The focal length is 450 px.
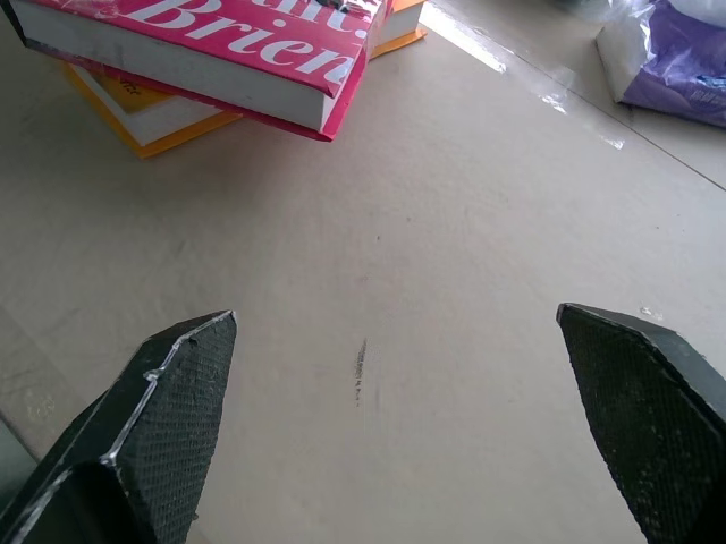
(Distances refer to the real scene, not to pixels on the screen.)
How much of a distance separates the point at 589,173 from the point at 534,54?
0.13m

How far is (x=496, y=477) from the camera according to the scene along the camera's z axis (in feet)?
0.55

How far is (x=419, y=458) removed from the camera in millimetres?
167

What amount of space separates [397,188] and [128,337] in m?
0.15

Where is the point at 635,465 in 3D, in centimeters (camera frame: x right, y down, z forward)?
(4.6, 3.2, 7.4)

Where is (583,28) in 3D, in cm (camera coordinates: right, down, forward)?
(20.1, -21.7, 39.5)

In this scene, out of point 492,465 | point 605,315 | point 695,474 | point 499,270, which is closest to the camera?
point 695,474

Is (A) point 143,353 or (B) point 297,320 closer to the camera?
(A) point 143,353

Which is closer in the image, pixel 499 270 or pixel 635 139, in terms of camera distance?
pixel 499 270

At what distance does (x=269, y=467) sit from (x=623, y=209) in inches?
10.01

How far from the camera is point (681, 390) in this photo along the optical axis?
0.06 meters

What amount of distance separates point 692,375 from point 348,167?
0.648ft

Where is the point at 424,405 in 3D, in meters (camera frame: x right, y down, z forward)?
(0.027, 0.053, 0.179)

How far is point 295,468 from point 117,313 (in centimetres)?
9.3

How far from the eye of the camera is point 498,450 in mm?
173

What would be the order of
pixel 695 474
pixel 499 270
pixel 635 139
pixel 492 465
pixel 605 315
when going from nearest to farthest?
pixel 695 474
pixel 605 315
pixel 492 465
pixel 499 270
pixel 635 139

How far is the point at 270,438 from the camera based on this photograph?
0.533 ft

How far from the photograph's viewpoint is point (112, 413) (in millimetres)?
61

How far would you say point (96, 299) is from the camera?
0.588ft

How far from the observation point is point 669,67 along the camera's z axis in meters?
0.33

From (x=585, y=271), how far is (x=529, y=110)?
134mm

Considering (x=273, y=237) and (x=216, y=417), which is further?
(x=273, y=237)

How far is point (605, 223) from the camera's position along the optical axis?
265 mm
